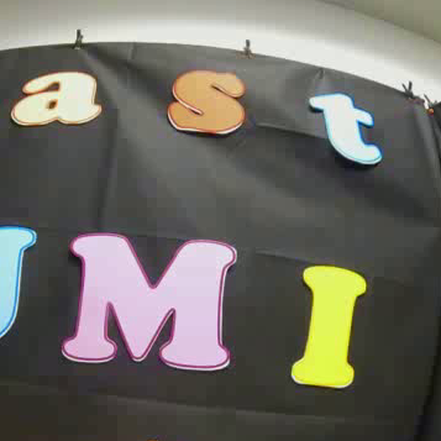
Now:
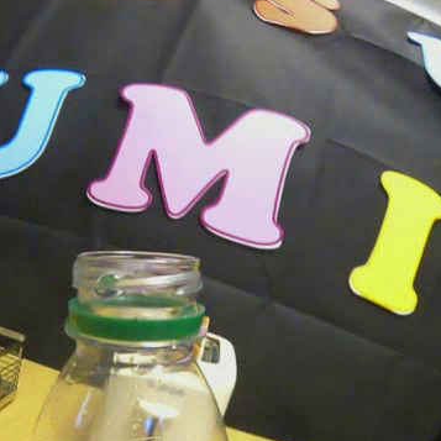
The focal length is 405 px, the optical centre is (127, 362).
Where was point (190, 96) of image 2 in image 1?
[130, 241]
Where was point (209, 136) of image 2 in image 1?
[153, 279]
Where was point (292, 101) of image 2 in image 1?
[215, 221]
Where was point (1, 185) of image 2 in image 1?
out of view
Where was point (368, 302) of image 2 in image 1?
[312, 386]
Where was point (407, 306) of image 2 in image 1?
[345, 380]
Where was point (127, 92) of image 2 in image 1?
[76, 246]
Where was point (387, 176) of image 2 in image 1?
[308, 272]
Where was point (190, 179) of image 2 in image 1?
[145, 324]
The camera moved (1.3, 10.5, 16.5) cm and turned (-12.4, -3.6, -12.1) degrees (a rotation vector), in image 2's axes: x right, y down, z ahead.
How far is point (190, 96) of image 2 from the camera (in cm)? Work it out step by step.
In image 1: (130, 241)
Lens distortion: too large to triangulate
Depth ≈ 59.0 cm
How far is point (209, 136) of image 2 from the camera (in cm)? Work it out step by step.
In image 1: (153, 279)
Lens distortion: too large to triangulate
Depth ≈ 60.7 cm
